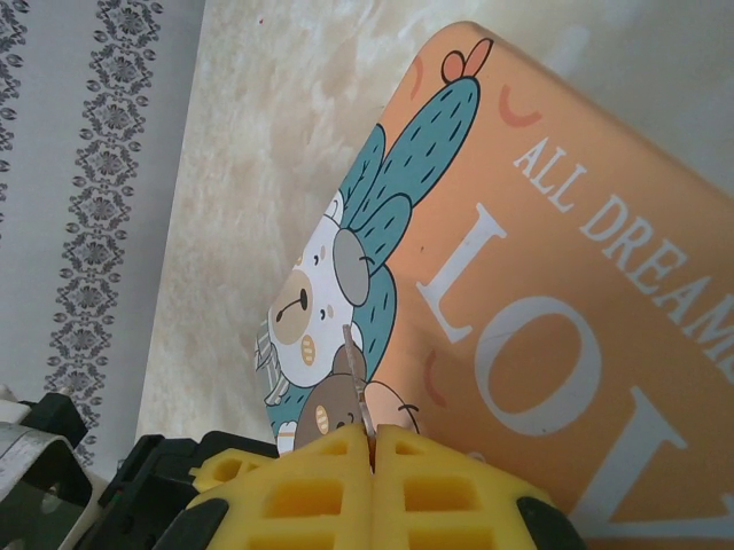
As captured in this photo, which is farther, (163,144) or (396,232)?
(163,144)

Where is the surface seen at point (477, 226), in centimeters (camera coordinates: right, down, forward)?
(2.1, -1.0, 8.8)

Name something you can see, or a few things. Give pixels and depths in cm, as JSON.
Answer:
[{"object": "key", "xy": [357, 384], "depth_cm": 10.9}]

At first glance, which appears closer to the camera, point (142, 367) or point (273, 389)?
point (273, 389)

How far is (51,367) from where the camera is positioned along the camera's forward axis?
0.590 meters

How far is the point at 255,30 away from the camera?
401 mm

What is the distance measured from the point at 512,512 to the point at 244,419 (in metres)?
0.306

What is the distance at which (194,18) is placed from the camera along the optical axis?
1.980ft

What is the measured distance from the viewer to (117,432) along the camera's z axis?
654 mm

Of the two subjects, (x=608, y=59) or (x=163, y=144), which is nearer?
(x=608, y=59)

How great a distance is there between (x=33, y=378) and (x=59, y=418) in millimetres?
554

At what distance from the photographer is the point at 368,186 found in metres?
0.117

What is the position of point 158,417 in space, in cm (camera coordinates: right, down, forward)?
(-24.1, 16.0, 51.9)

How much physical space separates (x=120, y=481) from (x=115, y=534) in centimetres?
2.4

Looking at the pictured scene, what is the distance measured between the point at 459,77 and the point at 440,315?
51 mm

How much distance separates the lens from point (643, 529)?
6.1 centimetres

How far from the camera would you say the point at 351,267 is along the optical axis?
120 mm

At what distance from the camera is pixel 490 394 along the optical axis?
0.082 m
